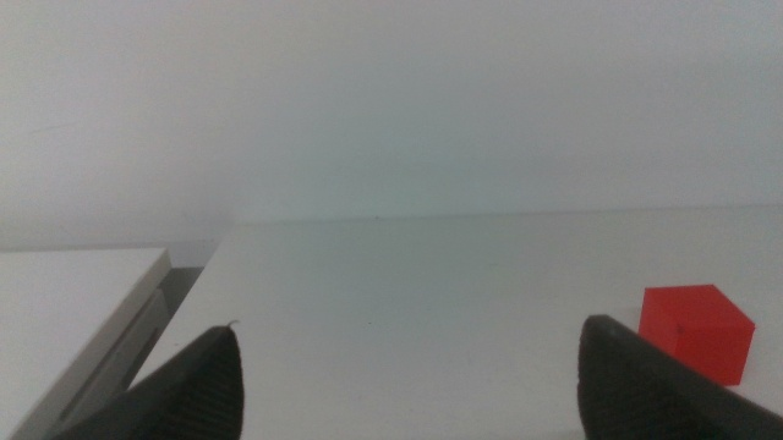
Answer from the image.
Prompt: Estimate how much forward motion is left before the fingertips draw level with the red cube. Measure in millimeters.
Response: 204

Prompt: Should the hand be moved left or right to match up with the red cube?
Response: right

